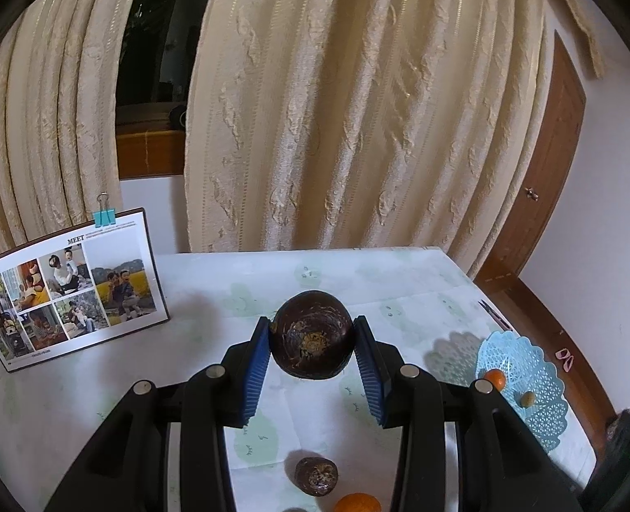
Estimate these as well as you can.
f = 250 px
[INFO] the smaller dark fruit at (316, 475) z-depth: 0.155 m
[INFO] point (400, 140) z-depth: 0.543 m
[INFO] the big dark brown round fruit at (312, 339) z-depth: 0.104 m
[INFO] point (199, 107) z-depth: 0.378 m
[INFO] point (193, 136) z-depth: 0.402 m
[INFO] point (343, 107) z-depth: 0.461 m
